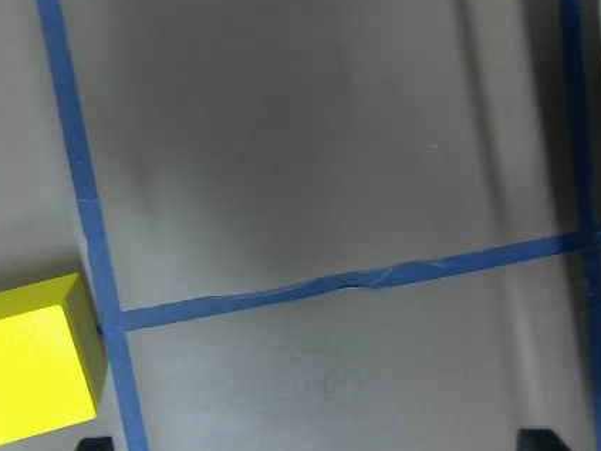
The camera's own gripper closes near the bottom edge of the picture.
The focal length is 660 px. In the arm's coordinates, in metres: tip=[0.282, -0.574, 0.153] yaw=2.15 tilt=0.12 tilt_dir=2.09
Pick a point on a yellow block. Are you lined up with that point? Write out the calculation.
Yellow block: at (23, 352)
Spot straight below the gripper: (246, 291)
Error right in the image ≈ -0.093 m
Error up in the image ≈ -0.007 m
Image right, in the arm's axes = (cos(yaw), sin(yaw)) = (cos(2.15), sin(2.15)) = (-0.547, 0.837)
Image up, in the arm's axes = (-sin(yaw), cos(yaw)) = (-0.837, -0.547)
Move = error right × image right + error up × image up = -0.093 × (-0.547, 0.837) + (-0.007) × (-0.837, -0.547) = (0.057, -0.074) m
Goal = tip + move = (0.282, -0.574) + (0.057, -0.074) = (0.339, -0.648) m
Length of the move = √(0.057² + (-0.074)²) = 0.093 m
Lined up (within 0.02 m)? 0.093 ≥ 0.02, so no
